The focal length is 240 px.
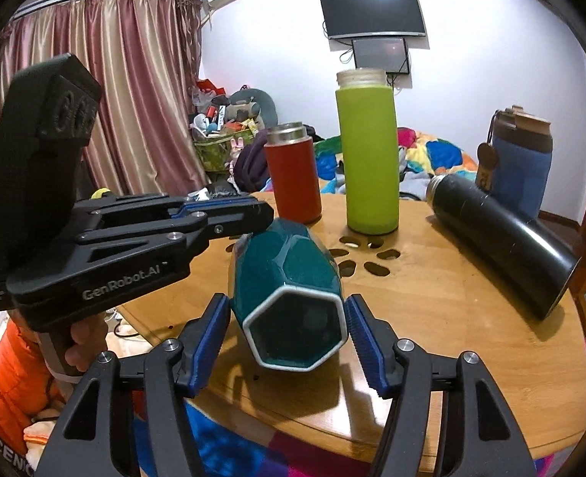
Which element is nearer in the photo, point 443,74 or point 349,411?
point 349,411

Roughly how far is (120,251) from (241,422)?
0.17m

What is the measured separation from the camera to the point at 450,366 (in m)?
0.06

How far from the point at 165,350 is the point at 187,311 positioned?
149mm

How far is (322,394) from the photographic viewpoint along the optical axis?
12.1 centimetres

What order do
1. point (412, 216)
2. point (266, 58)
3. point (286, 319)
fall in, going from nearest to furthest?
point (286, 319) < point (412, 216) < point (266, 58)

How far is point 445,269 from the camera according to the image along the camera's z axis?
19.2 centimetres

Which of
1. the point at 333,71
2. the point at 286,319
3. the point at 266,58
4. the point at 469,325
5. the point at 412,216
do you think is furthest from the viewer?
the point at 266,58

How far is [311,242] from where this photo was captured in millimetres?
124

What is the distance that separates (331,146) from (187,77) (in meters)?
1.92

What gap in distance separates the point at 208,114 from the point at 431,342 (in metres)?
2.35

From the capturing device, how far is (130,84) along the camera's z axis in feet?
4.06

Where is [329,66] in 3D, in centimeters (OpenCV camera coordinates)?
(30.3, -136.0, 149.2)

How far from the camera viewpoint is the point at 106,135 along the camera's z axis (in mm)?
1267

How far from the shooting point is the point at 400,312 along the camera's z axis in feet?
0.54

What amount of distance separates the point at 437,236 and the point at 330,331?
8.42 inches

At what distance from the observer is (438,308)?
0.517 ft

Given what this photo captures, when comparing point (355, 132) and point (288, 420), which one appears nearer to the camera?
point (288, 420)

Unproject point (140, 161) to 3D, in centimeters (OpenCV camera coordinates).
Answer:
(-119.0, -60.7, 150.5)

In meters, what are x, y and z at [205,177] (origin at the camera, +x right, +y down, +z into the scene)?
(-0.795, -0.553, 1.998)

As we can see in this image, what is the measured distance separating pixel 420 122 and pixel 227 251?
179.5 cm

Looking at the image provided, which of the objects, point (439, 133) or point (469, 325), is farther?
point (439, 133)

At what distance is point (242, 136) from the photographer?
1727 millimetres
